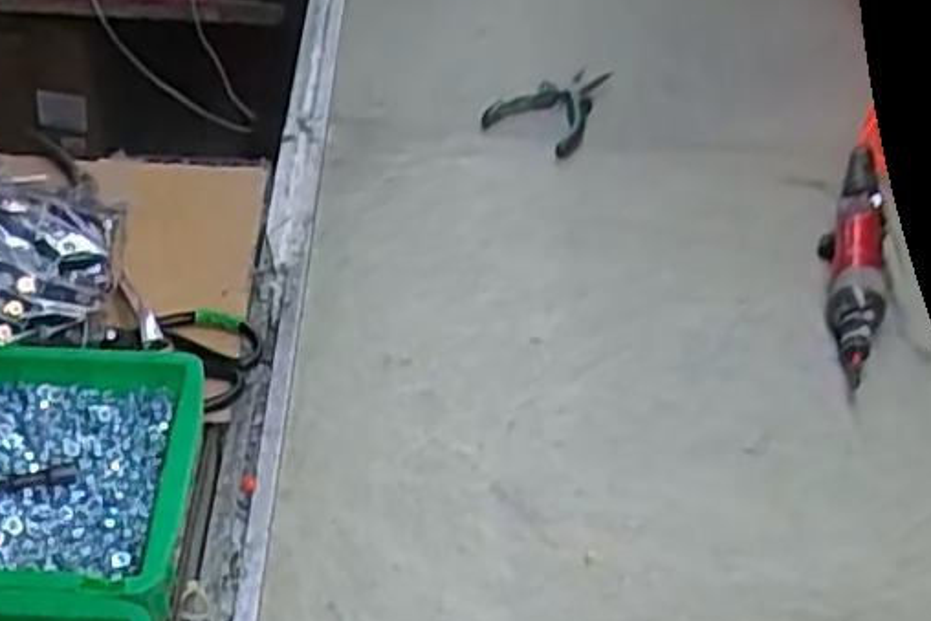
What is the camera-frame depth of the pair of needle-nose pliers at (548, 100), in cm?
103.6
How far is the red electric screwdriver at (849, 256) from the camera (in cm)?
87.8
